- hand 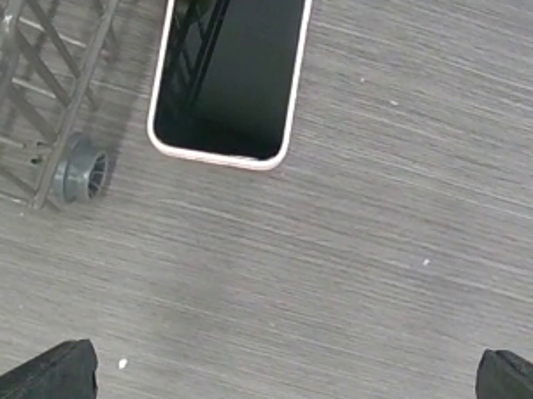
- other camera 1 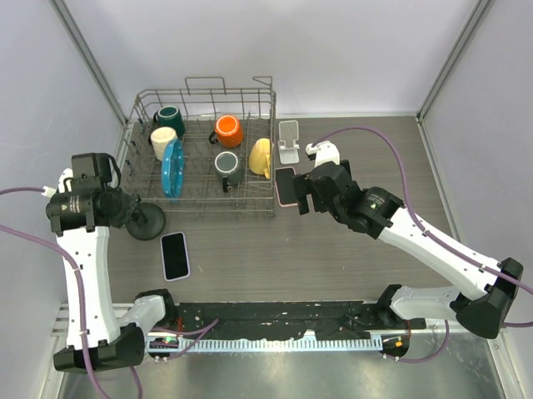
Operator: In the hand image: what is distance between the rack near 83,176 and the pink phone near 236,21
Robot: approximately 120 mm
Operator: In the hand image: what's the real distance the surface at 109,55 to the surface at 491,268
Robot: approximately 241 mm
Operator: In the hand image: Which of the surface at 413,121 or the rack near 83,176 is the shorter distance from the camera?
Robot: the rack near 83,176
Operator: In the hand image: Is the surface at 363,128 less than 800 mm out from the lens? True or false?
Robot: true
